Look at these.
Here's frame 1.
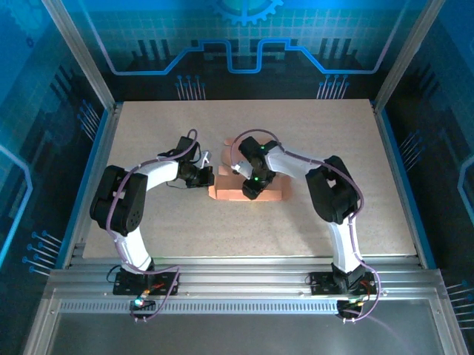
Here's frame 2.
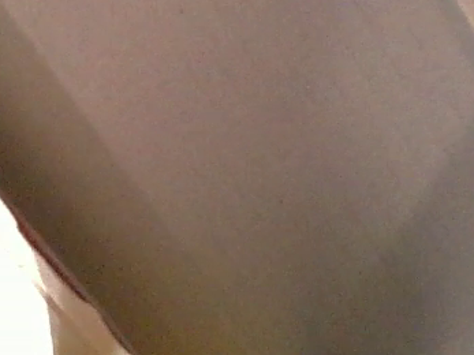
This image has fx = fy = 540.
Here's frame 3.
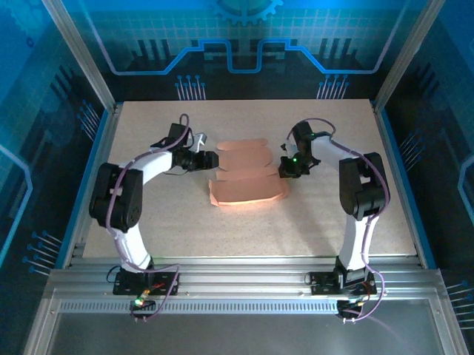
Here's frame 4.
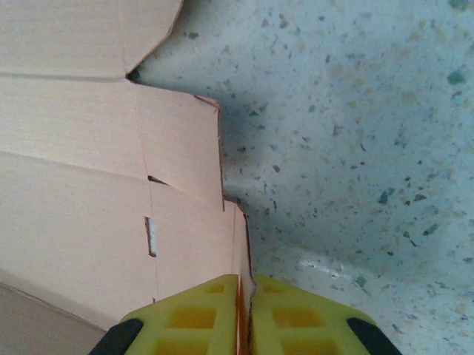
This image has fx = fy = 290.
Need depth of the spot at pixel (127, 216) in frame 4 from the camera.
The spot at pixel (127, 216) in frame 4 sits about 0.133 m away.
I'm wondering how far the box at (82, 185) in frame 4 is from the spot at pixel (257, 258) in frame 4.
roughly 0.091 m
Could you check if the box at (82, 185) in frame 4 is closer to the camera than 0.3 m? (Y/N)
Y
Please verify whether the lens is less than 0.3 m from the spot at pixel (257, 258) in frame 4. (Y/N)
Y
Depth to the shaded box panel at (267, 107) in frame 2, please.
I'd estimate 0.085 m.
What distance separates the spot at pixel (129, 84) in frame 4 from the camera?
0.110 m, roughly.
